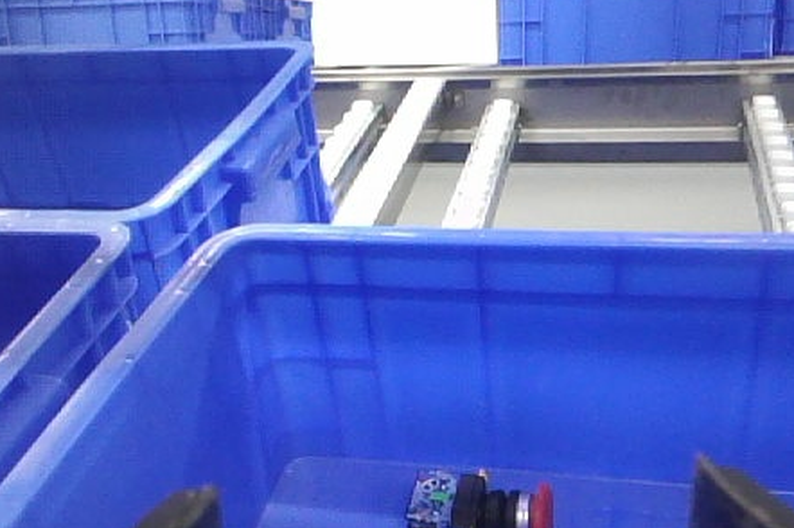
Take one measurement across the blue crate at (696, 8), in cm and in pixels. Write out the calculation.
Physical size ~ 41.9 cm
Opposite edges: (498, 16), (772, 7)
Apparent size = sqrt((772 - 498)**2 + (16 - 7)**2) = 274 px
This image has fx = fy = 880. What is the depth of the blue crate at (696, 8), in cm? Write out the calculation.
Depth = focal length * physical size / apparent size = 880 * 41.9 / 274 = 134.6 cm
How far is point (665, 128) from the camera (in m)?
1.08
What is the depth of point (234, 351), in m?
0.48
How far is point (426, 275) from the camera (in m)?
0.46
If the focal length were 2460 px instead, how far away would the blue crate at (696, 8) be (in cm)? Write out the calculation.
Depth = focal length * physical size / apparent size = 2460 * 41.9 / 274 = 376.2 cm
